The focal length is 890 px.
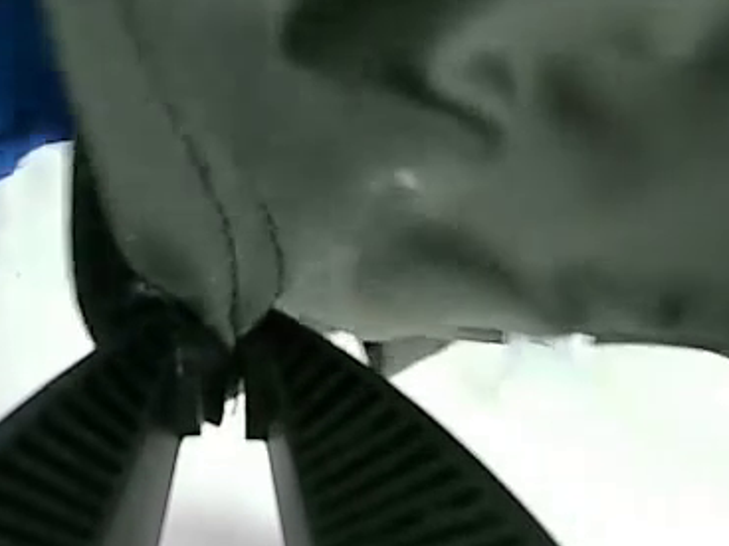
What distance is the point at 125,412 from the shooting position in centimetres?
10.6

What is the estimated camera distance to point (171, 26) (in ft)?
0.455

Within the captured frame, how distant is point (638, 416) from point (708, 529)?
0.178ft

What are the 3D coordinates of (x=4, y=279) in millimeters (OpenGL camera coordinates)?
(-78, -2, -189)

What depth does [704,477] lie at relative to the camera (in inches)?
10.03

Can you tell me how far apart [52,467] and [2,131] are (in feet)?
0.246

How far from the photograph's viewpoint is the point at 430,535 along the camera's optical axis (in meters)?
0.090

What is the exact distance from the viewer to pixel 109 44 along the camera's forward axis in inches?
5.27

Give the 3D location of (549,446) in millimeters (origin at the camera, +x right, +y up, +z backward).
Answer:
(47, -44, -241)

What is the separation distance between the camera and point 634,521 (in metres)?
0.263

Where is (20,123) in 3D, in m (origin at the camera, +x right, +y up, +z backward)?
(-0.059, 0.026, -0.148)

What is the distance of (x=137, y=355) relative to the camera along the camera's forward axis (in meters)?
0.117

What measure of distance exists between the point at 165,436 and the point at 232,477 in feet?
0.417

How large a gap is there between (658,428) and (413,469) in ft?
0.520

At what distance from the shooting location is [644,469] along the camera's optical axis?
9.87 inches

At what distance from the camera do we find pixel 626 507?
10.21 inches

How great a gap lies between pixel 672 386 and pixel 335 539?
16.1cm
